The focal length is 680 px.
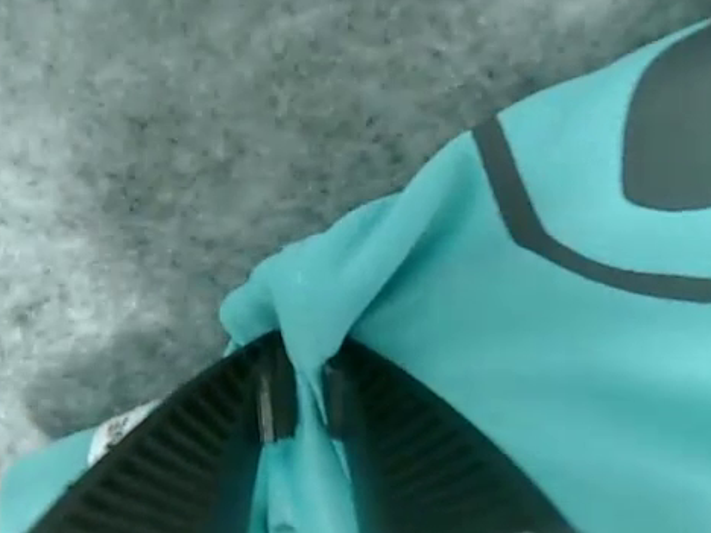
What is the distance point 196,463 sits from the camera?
0.096 meters

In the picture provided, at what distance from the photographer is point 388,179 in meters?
0.109

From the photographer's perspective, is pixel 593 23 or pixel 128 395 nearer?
pixel 593 23

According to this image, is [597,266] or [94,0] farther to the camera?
[597,266]

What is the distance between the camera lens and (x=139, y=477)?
9.2cm

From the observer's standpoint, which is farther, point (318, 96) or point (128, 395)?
point (128, 395)

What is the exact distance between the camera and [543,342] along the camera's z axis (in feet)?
0.406

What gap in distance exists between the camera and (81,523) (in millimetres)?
84

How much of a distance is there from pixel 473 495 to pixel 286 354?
44mm

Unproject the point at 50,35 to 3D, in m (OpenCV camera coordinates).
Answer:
(-0.045, -0.034, 0.098)

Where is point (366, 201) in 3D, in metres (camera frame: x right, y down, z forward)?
(0.002, -0.011, 0.111)

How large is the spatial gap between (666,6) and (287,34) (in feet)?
0.180

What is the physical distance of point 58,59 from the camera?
0.100 metres

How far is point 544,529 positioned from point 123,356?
0.248 ft

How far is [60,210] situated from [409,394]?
0.064 metres

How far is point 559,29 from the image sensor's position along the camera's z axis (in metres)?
0.099

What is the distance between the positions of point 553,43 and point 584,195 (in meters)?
0.027

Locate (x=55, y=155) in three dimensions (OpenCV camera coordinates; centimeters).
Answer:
(-4.7, -1.7, 10.6)

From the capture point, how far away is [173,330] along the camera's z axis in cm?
11.9

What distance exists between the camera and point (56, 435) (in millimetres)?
128

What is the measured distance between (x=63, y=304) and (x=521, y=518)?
80 millimetres
